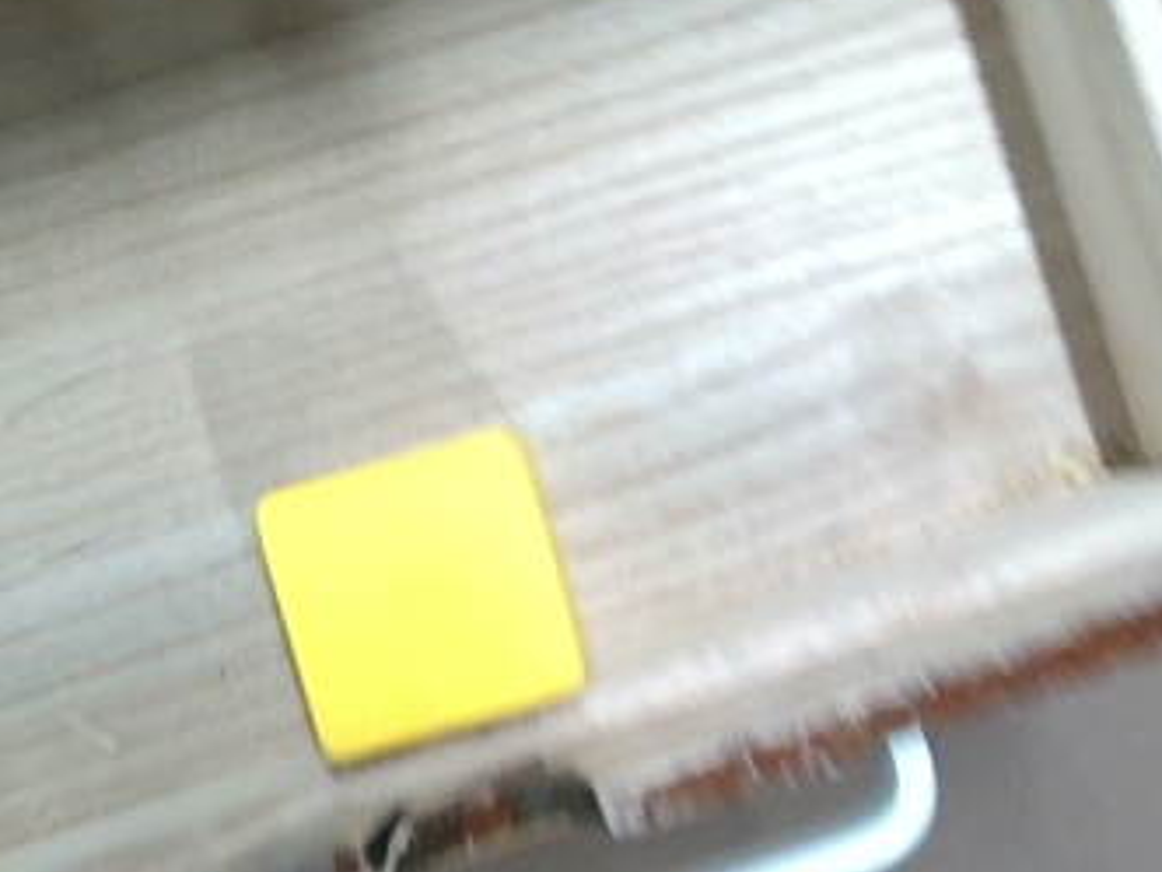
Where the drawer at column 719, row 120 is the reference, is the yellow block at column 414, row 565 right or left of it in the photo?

Left

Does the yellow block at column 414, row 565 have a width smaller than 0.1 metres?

Yes

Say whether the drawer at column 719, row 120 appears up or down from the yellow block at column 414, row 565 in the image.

Up

